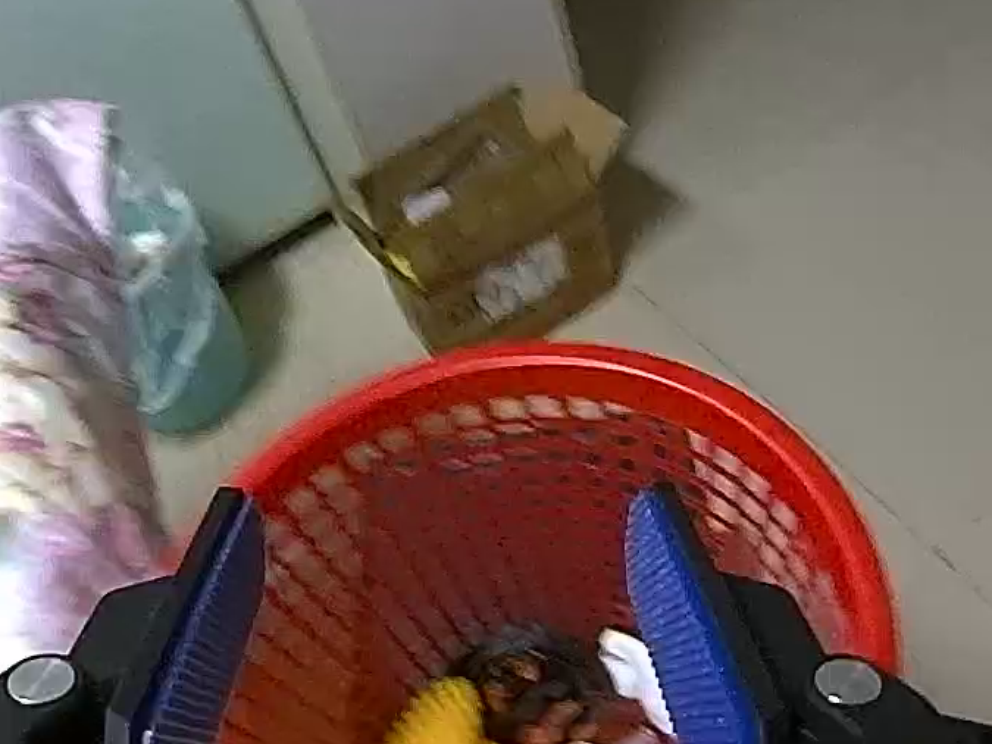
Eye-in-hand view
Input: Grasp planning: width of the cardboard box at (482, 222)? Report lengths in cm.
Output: approx. 31.2 cm
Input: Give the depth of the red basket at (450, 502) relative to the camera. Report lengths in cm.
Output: approx. 30.7 cm
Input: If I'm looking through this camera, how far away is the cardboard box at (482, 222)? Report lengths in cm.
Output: approx. 104.9 cm
